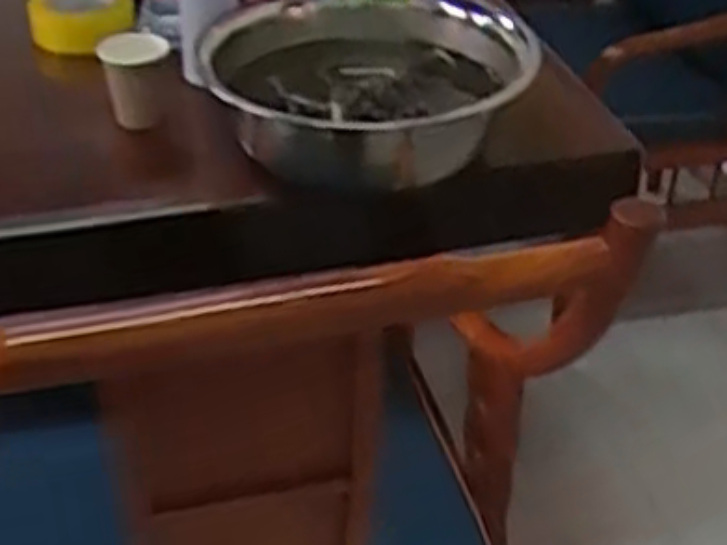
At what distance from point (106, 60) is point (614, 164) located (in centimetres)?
57.8

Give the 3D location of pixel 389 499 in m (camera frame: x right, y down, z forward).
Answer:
(0.026, 0.225, 1.123)

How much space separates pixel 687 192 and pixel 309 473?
142.6cm

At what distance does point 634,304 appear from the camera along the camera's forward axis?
217.9cm

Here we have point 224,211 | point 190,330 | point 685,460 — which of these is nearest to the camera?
point 190,330

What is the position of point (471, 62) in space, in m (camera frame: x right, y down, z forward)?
(0.120, -0.234, 1.249)

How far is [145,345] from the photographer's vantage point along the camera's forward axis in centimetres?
70.1

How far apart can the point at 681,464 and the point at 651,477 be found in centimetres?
6.2

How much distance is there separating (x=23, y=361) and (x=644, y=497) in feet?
4.973

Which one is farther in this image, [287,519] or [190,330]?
[287,519]

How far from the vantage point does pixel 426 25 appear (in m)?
1.292

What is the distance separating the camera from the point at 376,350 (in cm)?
78.1

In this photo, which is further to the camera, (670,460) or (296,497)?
(670,460)

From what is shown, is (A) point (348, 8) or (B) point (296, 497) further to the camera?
(A) point (348, 8)

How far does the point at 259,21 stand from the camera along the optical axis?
1.249 m

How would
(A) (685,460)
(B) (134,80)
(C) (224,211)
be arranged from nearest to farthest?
(C) (224,211) → (B) (134,80) → (A) (685,460)

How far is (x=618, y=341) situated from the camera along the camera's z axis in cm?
220.5

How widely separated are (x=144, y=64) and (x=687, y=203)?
1.225 metres

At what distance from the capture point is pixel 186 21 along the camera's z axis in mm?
1518

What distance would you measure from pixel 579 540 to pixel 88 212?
1187mm

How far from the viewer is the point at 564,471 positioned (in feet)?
6.388

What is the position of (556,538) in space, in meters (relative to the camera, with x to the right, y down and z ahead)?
(0.338, 0.464, 1.974)

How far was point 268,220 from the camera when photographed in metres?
1.169
